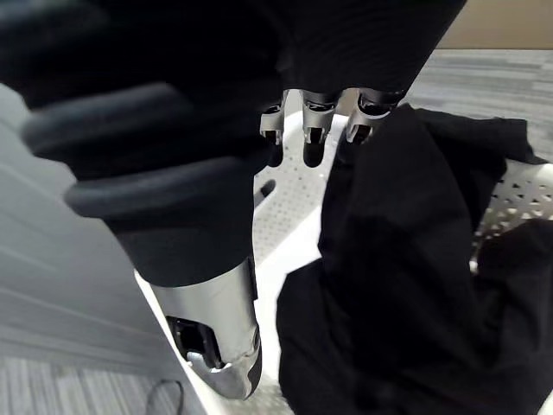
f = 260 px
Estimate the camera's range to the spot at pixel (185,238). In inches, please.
Roughly 2.4 inches.
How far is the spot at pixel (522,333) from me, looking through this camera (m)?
I'd estimate 0.156 meters.
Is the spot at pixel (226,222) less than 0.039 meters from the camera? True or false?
False
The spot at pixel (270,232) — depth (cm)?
It's 36.0 centimeters away.
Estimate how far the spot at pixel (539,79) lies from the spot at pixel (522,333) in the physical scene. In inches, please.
The distance is about 8.6 inches.
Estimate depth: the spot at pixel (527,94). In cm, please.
Approximately 24.2 centimeters.
